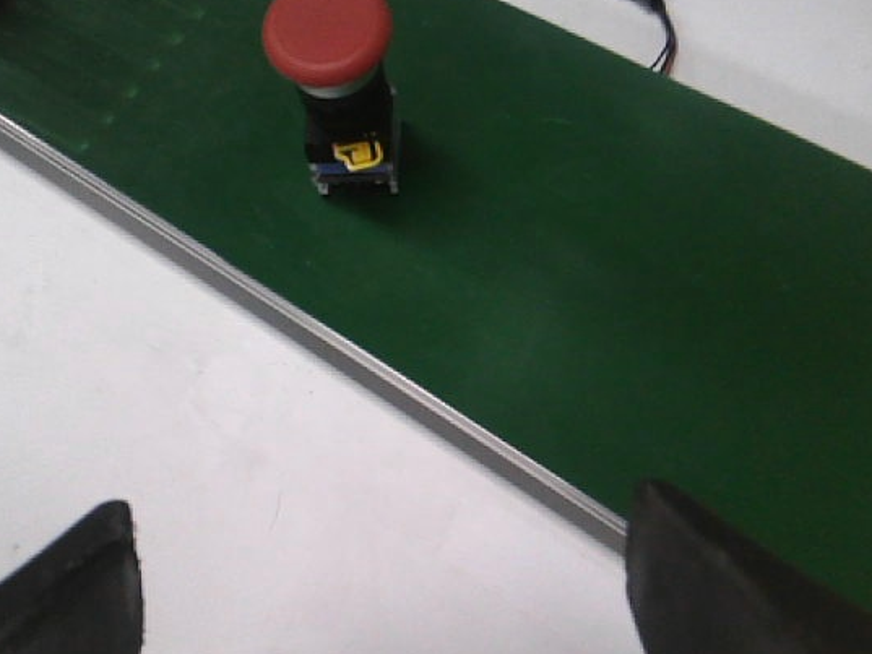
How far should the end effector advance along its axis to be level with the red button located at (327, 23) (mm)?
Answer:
133 millimeters
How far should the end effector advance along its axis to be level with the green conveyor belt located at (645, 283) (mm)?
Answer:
160 millimeters
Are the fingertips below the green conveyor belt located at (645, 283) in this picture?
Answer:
Yes
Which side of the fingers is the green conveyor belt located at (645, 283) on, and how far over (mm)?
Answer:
Right by 86 millimeters
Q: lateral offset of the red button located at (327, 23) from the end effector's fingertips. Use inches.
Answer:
Left by 0.7 inches
